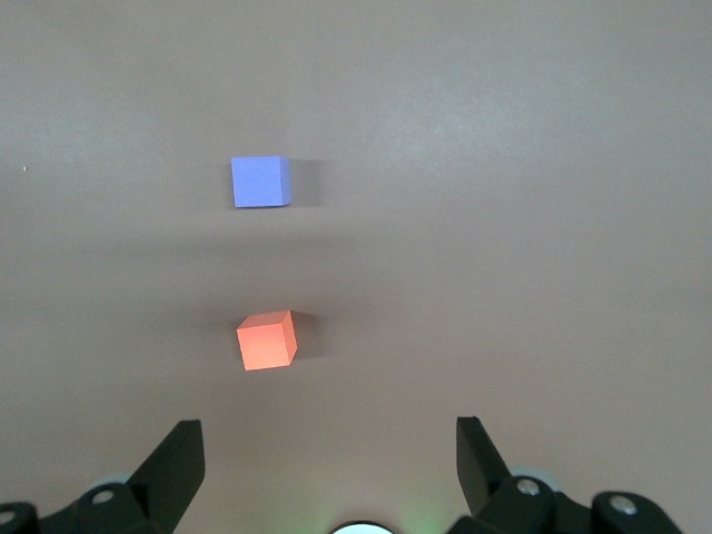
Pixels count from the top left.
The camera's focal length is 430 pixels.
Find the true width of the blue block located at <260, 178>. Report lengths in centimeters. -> 6.8
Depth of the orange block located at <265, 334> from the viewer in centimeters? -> 57.0
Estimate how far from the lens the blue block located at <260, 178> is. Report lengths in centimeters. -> 52.3
